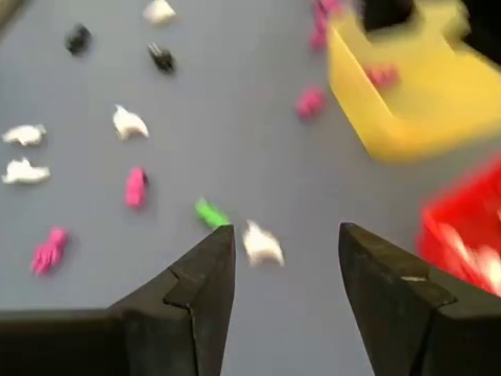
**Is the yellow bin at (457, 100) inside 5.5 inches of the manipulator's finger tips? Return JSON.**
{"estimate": false}

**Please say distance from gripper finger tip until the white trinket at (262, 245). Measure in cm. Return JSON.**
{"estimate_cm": 15.3}

